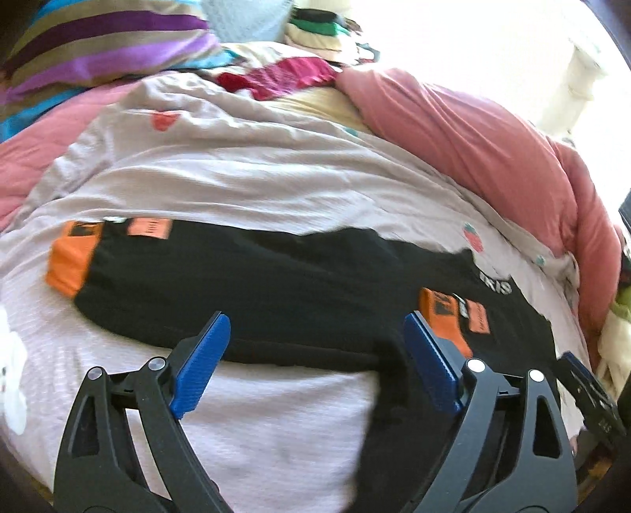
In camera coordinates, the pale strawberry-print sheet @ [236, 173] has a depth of 26.4 cm.
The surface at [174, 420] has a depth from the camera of 4.7 cm.
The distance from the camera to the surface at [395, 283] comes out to 23.7 cm.
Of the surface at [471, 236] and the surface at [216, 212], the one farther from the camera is the surface at [471, 236].
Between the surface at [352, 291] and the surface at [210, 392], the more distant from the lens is the surface at [352, 291].
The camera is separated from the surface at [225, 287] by 18.7 cm.
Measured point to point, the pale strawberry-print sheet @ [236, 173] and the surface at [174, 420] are 26.3 cm apart.
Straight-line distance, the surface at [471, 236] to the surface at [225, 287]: 43.1 cm.
